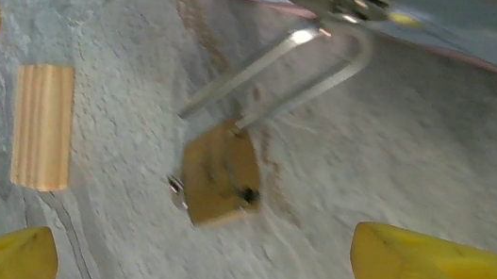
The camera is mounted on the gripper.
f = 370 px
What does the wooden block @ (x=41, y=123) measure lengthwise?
5.9 cm
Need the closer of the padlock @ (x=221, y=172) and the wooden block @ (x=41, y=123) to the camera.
the padlock
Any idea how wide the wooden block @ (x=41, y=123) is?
3.0 cm
